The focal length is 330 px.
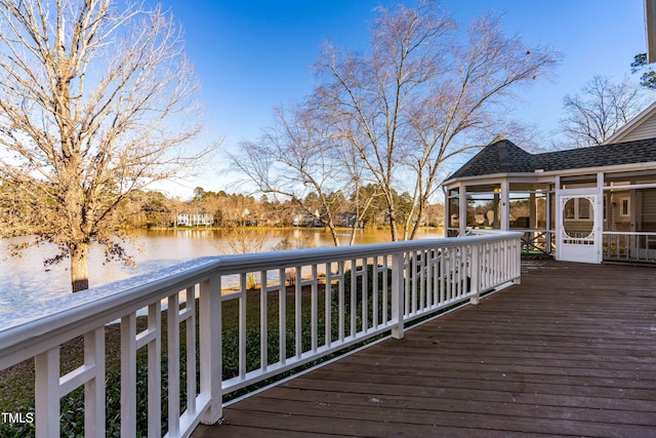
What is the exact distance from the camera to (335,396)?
6.91ft

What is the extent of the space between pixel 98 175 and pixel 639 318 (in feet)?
30.6

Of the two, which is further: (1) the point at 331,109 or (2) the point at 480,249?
(1) the point at 331,109

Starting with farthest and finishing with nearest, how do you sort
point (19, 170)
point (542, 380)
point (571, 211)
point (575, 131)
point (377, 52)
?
point (575, 131)
point (377, 52)
point (571, 211)
point (19, 170)
point (542, 380)

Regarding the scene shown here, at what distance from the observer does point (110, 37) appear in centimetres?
779

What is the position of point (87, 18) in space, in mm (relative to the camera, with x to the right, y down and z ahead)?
(-5137, -4271, 7078)

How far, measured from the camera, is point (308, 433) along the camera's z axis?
1735 mm

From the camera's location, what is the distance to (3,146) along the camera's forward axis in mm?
6340

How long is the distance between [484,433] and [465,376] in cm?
66

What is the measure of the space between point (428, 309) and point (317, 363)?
1.41m

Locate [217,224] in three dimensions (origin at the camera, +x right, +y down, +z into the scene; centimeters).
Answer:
(-637, 30, 1914)

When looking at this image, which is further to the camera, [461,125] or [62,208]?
[461,125]

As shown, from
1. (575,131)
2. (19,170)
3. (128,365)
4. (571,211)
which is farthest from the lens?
(575,131)

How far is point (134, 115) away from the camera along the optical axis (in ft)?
25.7

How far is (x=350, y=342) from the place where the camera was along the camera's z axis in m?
2.68

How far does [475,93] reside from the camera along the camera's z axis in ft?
44.0

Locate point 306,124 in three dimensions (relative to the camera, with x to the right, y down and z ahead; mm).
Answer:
(-873, -3919, 13766)

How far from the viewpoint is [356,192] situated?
15164 mm

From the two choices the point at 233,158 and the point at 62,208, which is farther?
the point at 233,158

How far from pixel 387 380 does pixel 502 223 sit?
9.00m

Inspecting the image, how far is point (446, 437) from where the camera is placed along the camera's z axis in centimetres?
171

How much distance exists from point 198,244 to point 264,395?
48.6ft

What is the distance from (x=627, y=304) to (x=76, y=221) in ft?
31.1
